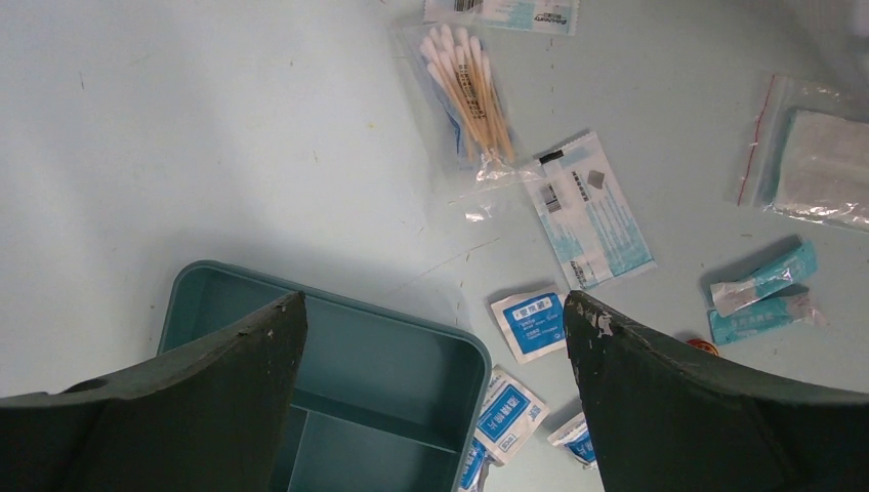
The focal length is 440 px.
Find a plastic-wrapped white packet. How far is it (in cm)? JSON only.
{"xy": [529, 313], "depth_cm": 30.4}
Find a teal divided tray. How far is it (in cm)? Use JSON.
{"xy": [397, 369], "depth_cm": 31.0}
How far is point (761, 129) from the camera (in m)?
0.298
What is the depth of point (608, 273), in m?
0.306
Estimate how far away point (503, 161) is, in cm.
30.3
